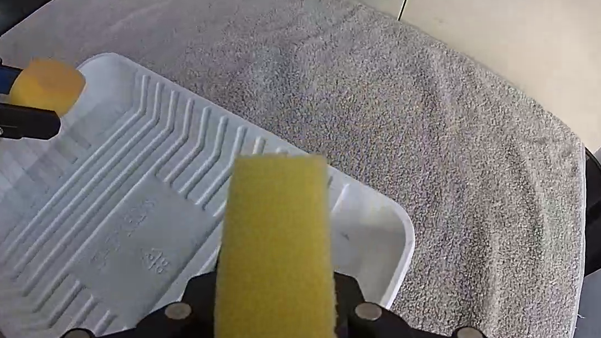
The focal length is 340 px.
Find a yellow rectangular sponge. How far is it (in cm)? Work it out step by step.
Position in the image: (275, 265)
Edges: (218, 262), (331, 260)
Apparent size = √((331 − 218)² + (262 − 260)²) = 113 px
True size ≈ 2.5 cm
Depth = focal length × true size ÷ apparent size = 340 × 2.5 ÷ 113 = 7.5 cm
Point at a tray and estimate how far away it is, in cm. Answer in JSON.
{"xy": [103, 221], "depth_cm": 20.1}
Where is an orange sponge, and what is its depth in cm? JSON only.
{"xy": [48, 85], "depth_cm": 15.6}
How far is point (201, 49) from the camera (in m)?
0.301
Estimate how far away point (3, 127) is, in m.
0.140
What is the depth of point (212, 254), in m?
0.195
